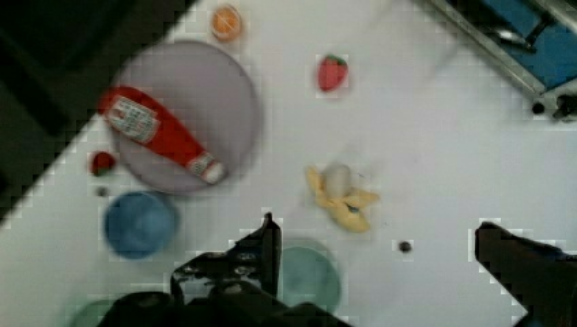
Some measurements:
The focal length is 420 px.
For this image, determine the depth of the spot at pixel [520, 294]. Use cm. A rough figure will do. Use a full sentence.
The distance from the camera to the spot at pixel [520, 294] is 14 centimeters.
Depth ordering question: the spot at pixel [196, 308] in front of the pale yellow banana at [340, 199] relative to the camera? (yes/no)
yes
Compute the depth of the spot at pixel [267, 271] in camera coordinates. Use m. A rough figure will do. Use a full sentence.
The depth of the spot at pixel [267, 271] is 0.12 meters.
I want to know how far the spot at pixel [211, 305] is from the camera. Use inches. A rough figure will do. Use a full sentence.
In this image, the depth of the spot at pixel [211, 305] is roughly 4 inches.
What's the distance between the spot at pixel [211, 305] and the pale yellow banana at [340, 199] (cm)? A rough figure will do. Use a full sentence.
As the crow flies, the spot at pixel [211, 305] to the pale yellow banana at [340, 199] is 52 centimeters.
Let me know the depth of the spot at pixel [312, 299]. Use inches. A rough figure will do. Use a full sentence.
The spot at pixel [312, 299] sits 24 inches from the camera.
